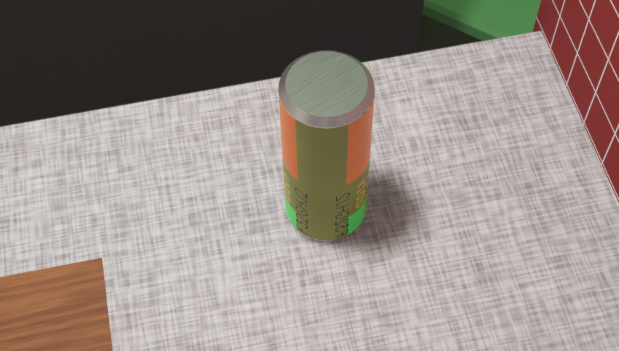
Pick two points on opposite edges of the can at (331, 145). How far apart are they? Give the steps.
True span ≈ 5.1 cm
Edges: (282, 145), (370, 145)
Span in the image = 370 - 282 = 88 px
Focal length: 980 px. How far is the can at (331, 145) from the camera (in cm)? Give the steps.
Depth = focal length · true span / span in the image = 980 · 5.1 / 88 = 56.8 cm
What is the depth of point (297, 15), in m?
1.10
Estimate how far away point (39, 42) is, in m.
1.05
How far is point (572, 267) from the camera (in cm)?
62.3
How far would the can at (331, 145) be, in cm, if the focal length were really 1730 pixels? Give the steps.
Depth = focal length · true span / span in the image = 1730 · 5.1 / 88 = 100.3 cm
